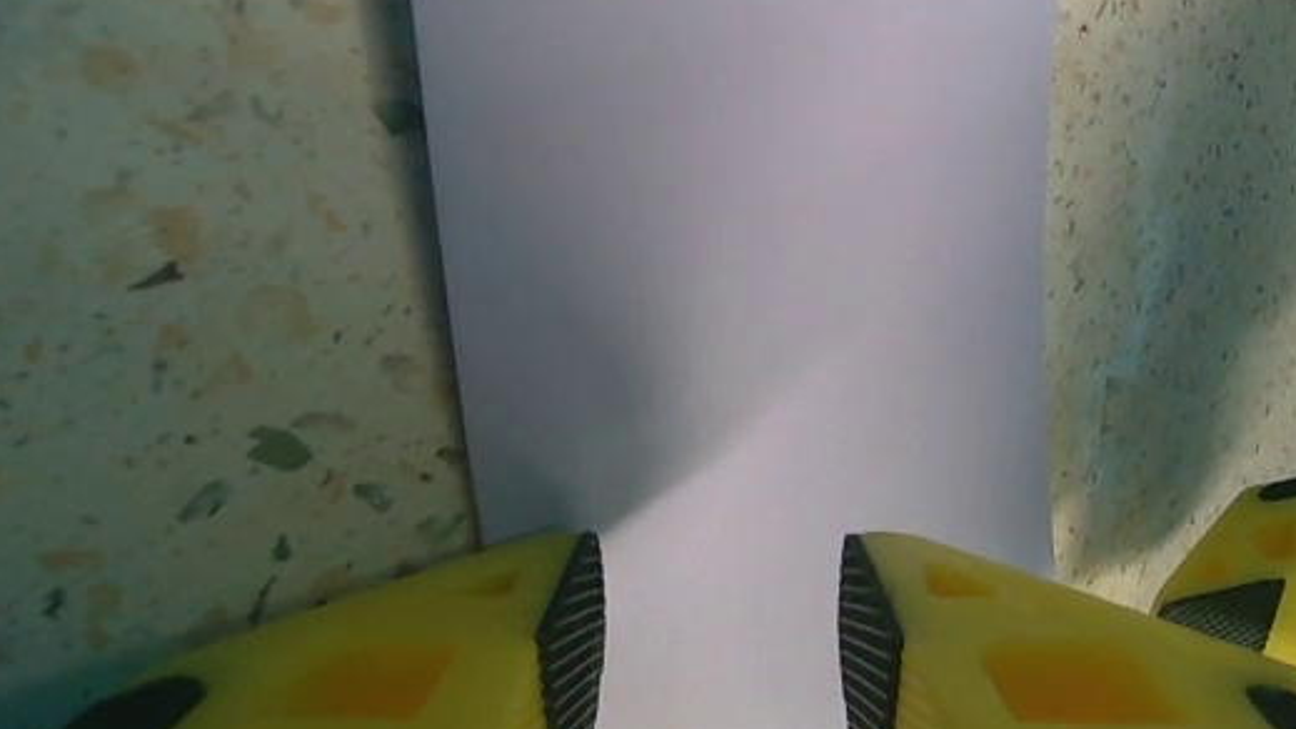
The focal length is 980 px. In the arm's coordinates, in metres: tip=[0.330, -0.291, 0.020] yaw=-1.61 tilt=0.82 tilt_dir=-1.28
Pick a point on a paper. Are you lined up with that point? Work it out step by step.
Paper: pixel (735, 126)
Where the gripper would land, going straight down: (645, 536)
Gap right in the picture ≈ 0.011 m
Gap up in the picture ≈ 0.041 m
Picture right, in the arm's axes = (cos(yaw), sin(yaw)) = (cos(-1.61), sin(-1.61)) = (-0.039, -0.999)
Picture up, in the arm's axes = (-sin(yaw), cos(yaw)) = (0.999, -0.039)
Move = gap right × picture right + gap up × picture up = 0.011 × (-0.039, -0.999) + 0.041 × (0.999, -0.039) = (0.041, -0.013) m
Target = tip + move = (0.330, -0.291) + (0.041, -0.013) = (0.371, -0.304) m
Distance to move = √(0.041² + (-0.013)²) = 0.043 m
Lined up (within 0.02 m)? 0.043 ≥ 0.02, so no
